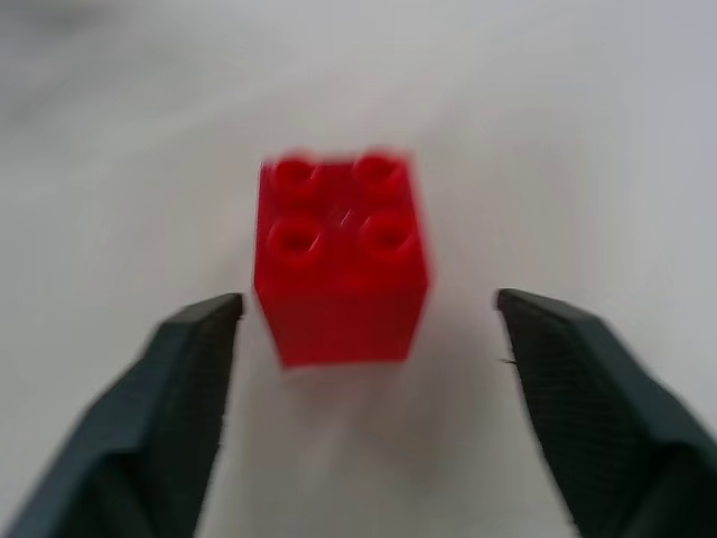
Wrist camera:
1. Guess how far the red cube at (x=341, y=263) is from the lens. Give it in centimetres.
It's about 9.3 centimetres away.
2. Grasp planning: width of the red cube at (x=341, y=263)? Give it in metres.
Maybe 0.035 metres.
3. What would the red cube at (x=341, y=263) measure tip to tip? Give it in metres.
It's about 0.052 metres long.
